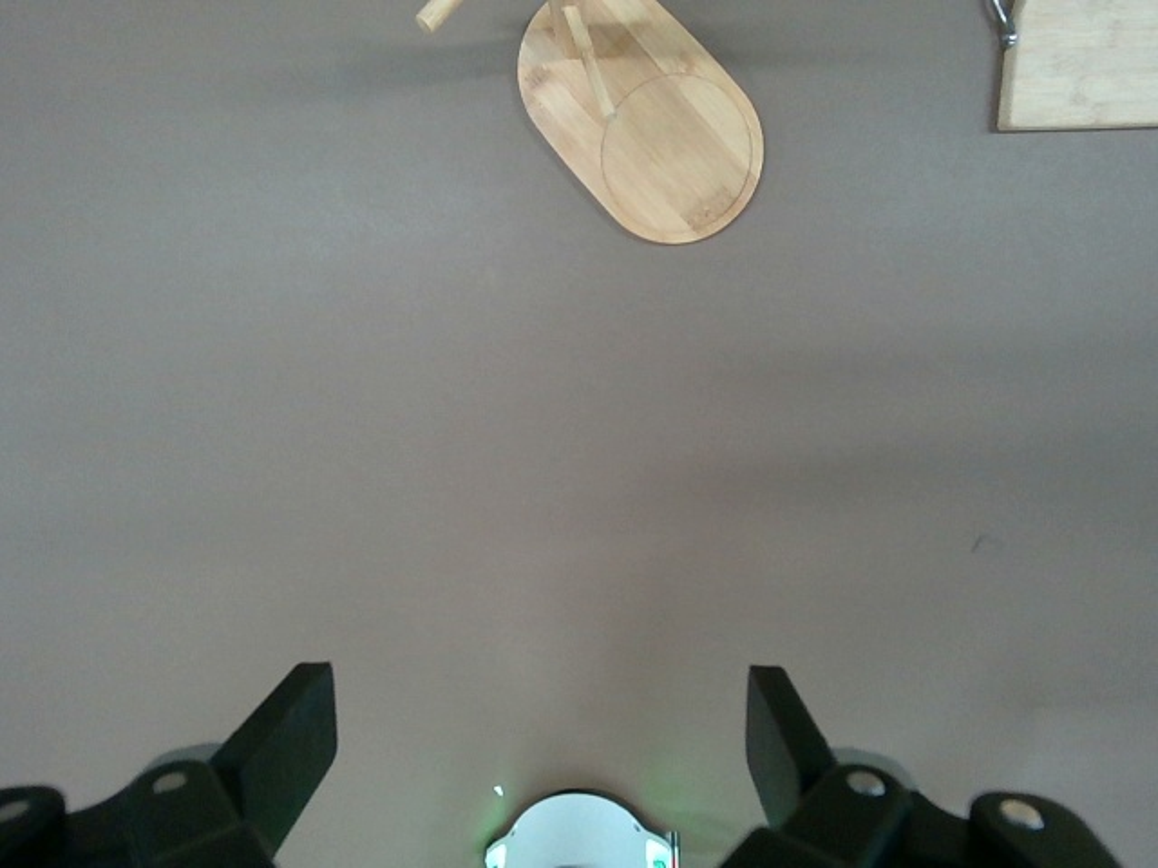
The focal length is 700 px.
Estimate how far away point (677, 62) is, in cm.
54.0
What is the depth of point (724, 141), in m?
0.55
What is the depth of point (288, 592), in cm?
66.2
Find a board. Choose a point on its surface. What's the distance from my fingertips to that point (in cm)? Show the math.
Where the fingertips would meet: at (540, 706), depth ≈ 16.4 cm
Board: at (673, 163), depth ≈ 55.7 cm
Forward = object depth - fingertip depth = 55.7 - 16.4 = 39.3 cm
Right of the fingertips ≈ 8.1 cm
Down from the fingertips ≈ -28.4 cm
Total distance = √(forward² + right² + down²) = √(39.3² + 8.1² + (-28.4)²) = 49.2 cm
